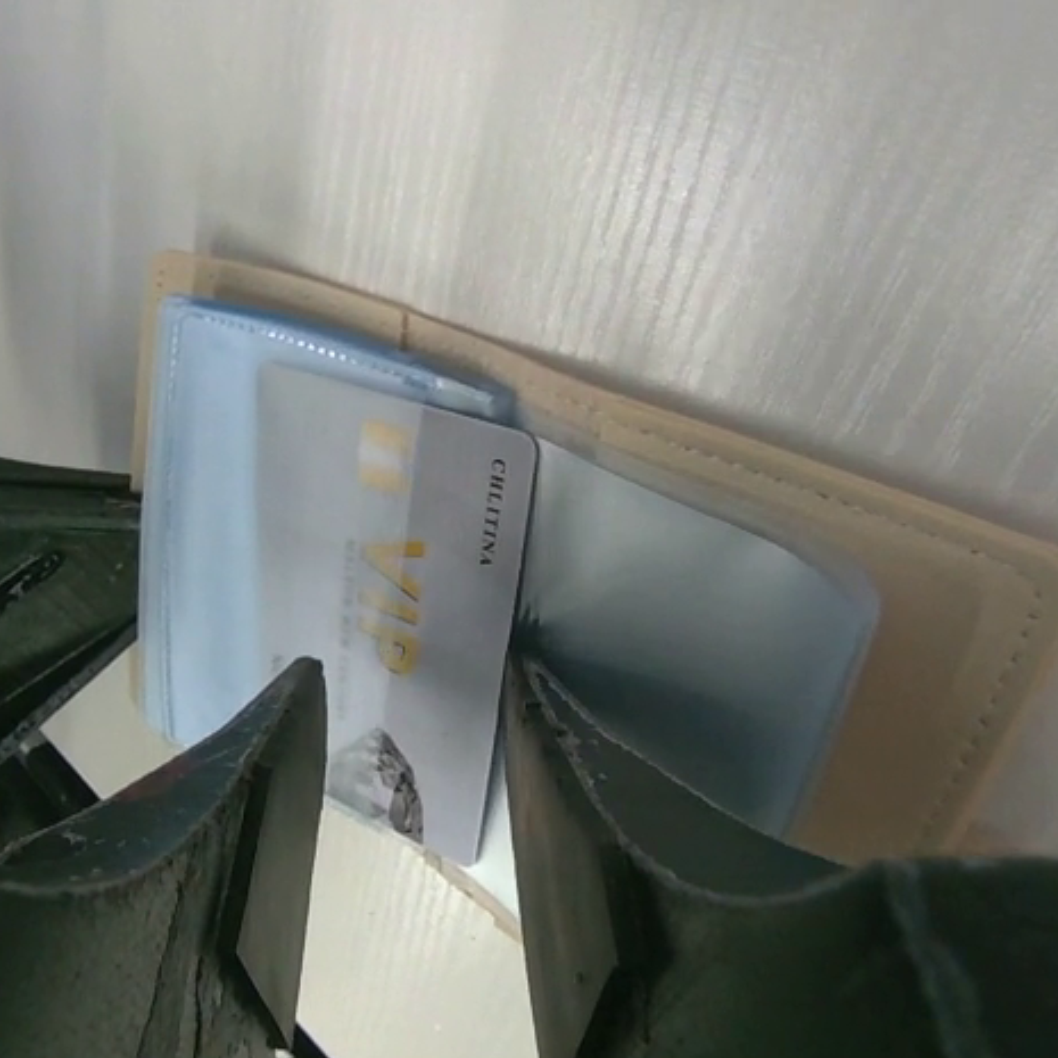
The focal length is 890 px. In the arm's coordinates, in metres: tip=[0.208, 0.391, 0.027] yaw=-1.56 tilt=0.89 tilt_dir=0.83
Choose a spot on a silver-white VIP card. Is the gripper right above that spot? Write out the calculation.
Silver-white VIP card: pixel (417, 613)
Spot straight below the gripper: (431, 667)
Gap right in the picture ≈ -0.003 m
Gap up in the picture ≈ 0.009 m
Picture right, in the arm's axes = (cos(yaw), sin(yaw)) = (cos(-1.56), sin(-1.56)) = (0.011, -1.000)
Picture up, in the arm's axes = (-sin(yaw), cos(yaw)) = (1.000, 0.011)
Move = gap right × picture right + gap up × picture up = -0.003 × (0.011, -1.000) + 0.009 × (1.000, 0.011) = (0.009, 0.003) m
Goal = tip + move = (0.208, 0.391) + (0.009, 0.003) = (0.217, 0.394) m
Distance to move = √(0.009² + 0.003²) = 0.009 m
Lined up (within 0.02 m)? 0.009 < 0.02, so yes
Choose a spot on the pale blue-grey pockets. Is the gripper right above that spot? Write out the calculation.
Pale blue-grey pockets: pixel (690, 626)
Spot straight below the gripper: (431, 667)
Gap right in the picture ≈ 0.040 m
Gap up in the picture ≈ 0.016 m
Picture right, in the arm's axes = (cos(yaw), sin(yaw)) = (cos(-1.56), sin(-1.56)) = (0.011, -1.000)
Picture up, in the arm's axes = (-sin(yaw), cos(yaw)) = (1.000, 0.011)
Move = gap right × picture right + gap up × picture up = 0.040 × (0.011, -1.000) + 0.016 × (1.000, 0.011) = (0.016, -0.040) m
Goal = tip + move = (0.208, 0.391) + (0.016, -0.040) = (0.224, 0.351) m
Distance to move = √(0.016² + (-0.040)²) = 0.043 m
Lined up (within 0.02 m)? 0.043 ≥ 0.02, so no
